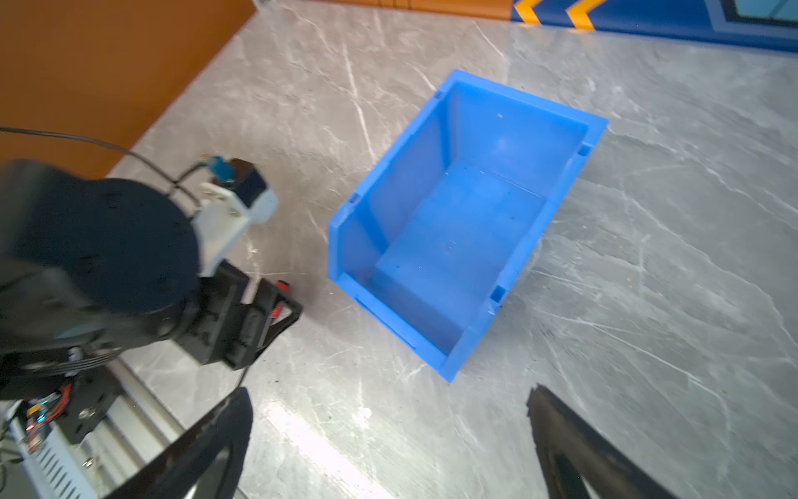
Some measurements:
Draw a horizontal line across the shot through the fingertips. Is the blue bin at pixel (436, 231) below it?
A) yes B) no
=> B
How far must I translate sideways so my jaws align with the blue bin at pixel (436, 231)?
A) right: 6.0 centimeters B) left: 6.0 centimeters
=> A
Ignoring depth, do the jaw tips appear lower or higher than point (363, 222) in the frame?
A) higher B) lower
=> B
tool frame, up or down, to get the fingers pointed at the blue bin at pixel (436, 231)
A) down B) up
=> A
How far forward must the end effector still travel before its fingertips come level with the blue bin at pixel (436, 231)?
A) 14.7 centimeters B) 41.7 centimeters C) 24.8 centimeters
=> C
